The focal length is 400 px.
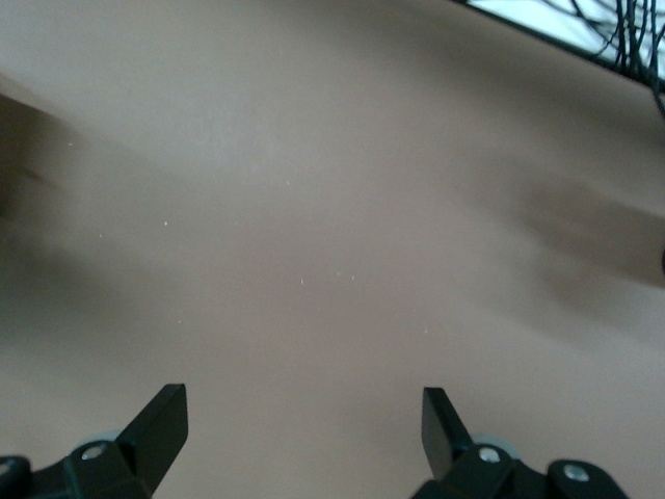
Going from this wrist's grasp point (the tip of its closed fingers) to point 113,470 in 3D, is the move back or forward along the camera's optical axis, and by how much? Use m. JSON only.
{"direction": "back", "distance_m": 0.064}

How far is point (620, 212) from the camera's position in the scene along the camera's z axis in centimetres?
56.0

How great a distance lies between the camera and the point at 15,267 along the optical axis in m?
0.606

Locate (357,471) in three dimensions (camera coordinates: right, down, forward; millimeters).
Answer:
(34, 326, 591)

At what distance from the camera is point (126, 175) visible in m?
0.593

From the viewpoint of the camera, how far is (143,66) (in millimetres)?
587

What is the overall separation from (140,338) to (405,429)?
1.365 feet

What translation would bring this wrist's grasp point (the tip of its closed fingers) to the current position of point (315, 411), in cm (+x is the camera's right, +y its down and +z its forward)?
(-1.8, 17.6, 42.7)

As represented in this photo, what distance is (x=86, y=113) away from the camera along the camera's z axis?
593 mm

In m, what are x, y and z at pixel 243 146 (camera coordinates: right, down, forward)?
(-0.133, -0.152, 0.583)

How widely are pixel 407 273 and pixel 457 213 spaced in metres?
0.111

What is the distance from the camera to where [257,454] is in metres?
0.598

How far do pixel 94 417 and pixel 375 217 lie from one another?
1.717ft

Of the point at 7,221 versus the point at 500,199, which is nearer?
the point at 500,199

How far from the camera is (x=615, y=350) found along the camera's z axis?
1.859ft

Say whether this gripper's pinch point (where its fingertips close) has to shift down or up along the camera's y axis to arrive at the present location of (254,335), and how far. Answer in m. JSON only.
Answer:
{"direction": "down", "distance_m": 0.064}

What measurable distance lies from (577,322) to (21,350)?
82.8 cm

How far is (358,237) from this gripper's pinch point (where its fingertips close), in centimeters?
42.5

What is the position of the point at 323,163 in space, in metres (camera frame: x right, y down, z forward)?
(-0.016, -0.125, 0.578)

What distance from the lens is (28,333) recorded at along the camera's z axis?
60.9cm

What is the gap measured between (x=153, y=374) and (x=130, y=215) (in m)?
0.241

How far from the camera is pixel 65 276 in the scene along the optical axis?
0.603 metres

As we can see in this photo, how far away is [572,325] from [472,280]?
0.512ft
